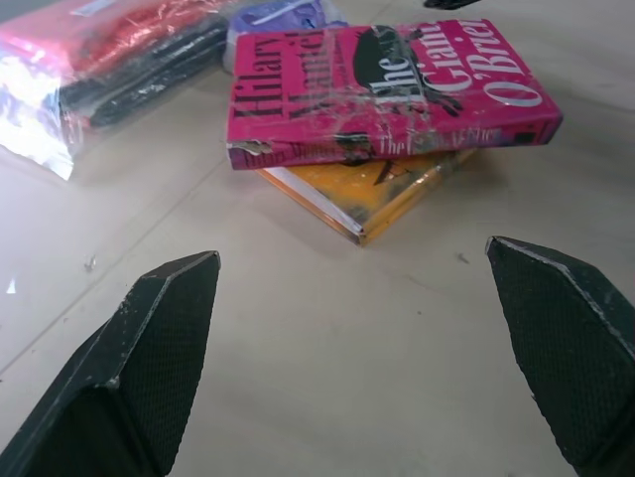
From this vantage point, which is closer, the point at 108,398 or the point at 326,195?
the point at 108,398

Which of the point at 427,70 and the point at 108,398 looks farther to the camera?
the point at 427,70

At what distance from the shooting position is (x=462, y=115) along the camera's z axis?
23.8 cm

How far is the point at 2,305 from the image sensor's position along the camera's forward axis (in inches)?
8.83

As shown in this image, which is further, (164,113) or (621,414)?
(164,113)

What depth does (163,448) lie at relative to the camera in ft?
0.22

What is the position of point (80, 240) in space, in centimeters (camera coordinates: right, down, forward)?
(-15.4, 0.0, 25.2)

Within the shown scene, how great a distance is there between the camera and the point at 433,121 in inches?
9.27

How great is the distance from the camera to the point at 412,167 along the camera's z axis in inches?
9.89

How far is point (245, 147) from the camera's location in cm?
23.5

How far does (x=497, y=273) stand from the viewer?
9.8 centimetres

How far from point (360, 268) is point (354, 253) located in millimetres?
12

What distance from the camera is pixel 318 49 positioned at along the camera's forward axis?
0.30m

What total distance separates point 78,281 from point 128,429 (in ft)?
0.68

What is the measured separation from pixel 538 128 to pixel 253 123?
0.579 ft

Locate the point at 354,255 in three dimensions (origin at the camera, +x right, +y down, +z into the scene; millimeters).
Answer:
(22, 9, 235)

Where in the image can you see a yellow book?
[372,195]
